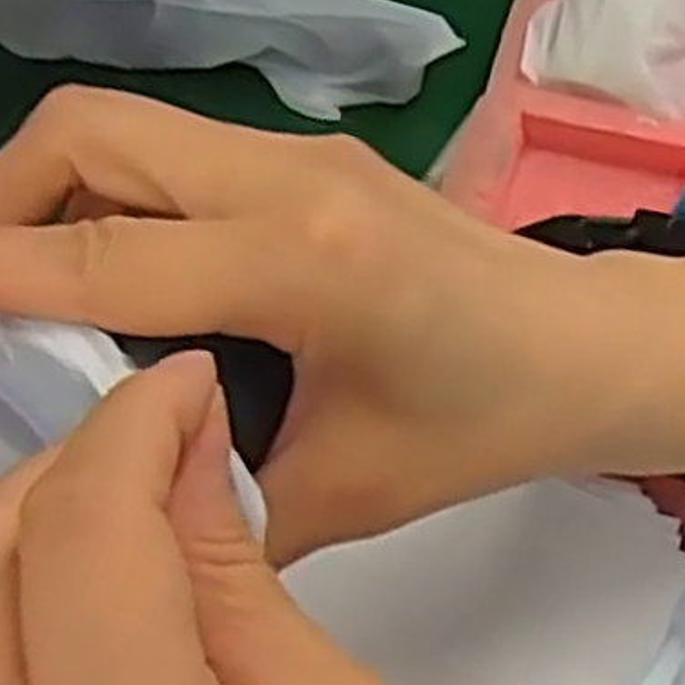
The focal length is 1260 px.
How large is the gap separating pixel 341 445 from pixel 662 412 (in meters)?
0.072

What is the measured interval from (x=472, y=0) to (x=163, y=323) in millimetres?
488

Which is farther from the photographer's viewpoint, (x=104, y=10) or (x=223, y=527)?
(x=104, y=10)

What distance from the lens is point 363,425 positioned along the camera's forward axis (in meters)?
0.241

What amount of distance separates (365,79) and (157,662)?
0.400 metres

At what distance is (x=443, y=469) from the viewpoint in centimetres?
24.6

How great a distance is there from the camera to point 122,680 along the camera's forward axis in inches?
6.15

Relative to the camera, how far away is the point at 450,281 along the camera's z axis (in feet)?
0.783

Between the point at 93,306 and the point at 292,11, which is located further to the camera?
the point at 292,11

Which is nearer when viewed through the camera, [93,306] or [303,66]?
[93,306]

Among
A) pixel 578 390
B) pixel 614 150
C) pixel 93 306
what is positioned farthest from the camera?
pixel 614 150

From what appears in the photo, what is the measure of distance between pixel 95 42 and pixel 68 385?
1.145 ft

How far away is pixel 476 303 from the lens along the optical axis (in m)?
0.240

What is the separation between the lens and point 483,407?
0.243m

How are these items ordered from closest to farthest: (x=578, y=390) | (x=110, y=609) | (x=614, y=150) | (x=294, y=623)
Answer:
1. (x=110, y=609)
2. (x=294, y=623)
3. (x=578, y=390)
4. (x=614, y=150)

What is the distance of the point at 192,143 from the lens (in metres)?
0.240

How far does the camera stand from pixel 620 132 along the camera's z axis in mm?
486

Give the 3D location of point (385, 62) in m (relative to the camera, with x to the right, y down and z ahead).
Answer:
(0.018, -0.117, 0.520)

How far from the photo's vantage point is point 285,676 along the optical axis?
0.632 feet

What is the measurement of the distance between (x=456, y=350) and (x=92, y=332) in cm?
6.7

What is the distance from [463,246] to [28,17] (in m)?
0.338

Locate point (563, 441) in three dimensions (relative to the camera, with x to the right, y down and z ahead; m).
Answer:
(0.045, 0.020, 0.255)

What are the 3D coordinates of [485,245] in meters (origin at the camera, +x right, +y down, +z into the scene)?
(0.029, -0.020, 0.256)
